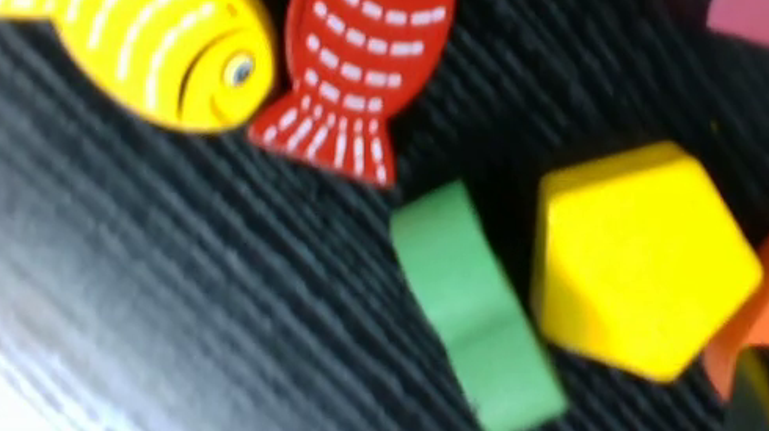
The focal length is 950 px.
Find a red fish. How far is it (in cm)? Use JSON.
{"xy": [357, 41], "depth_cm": 13.8}
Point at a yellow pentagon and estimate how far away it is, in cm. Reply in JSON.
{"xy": [634, 260], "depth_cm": 14.3}
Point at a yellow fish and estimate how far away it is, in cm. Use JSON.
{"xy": [132, 19], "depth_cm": 13.5}
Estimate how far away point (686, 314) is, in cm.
14.4
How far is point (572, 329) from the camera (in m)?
0.15
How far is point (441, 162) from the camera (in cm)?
15.5
